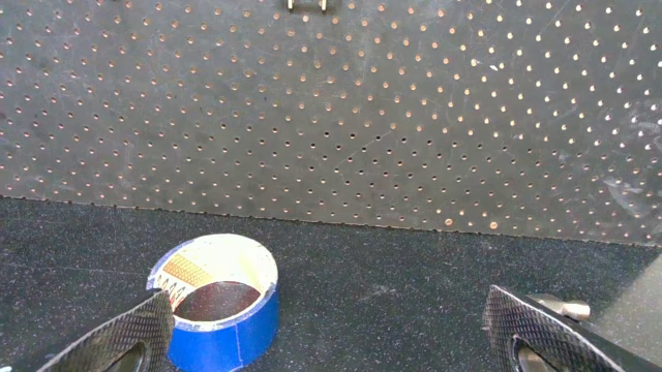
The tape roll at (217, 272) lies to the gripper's left.
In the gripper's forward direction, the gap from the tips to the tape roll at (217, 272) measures 15 cm.
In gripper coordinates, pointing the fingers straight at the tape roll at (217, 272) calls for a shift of 10 cm to the left and 13 cm down.
